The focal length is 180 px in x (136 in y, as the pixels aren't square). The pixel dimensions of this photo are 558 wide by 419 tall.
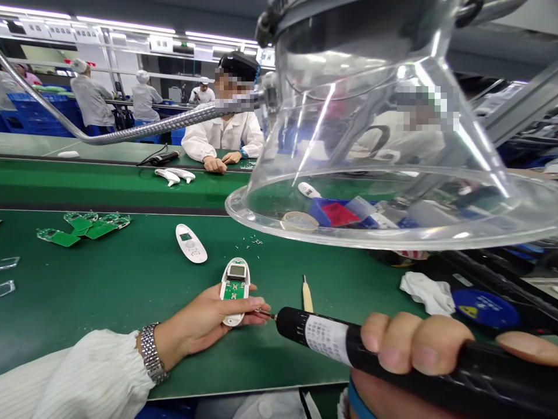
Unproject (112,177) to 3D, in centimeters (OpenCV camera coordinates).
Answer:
(-52.4, -14.1, 45.5)

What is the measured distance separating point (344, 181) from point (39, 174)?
1.091 metres

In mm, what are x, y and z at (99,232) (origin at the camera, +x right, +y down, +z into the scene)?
(-337, 59, 262)

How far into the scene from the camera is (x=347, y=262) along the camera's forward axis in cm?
42.8

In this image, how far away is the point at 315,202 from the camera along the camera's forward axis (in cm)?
47.2

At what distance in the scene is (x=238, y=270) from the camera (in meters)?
0.268

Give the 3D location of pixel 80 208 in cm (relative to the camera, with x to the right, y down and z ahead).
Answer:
(-43.4, -0.4, 29.2)

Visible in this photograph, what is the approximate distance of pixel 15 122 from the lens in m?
1.519

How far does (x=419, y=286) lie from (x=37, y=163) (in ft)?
3.318

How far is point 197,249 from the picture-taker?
1.049 feet

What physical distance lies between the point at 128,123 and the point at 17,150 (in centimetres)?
359.4

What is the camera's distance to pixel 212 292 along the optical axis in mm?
228

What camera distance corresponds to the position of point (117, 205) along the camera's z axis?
34.1cm

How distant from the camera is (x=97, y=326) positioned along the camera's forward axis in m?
0.172

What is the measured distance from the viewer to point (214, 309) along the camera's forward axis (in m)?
0.192
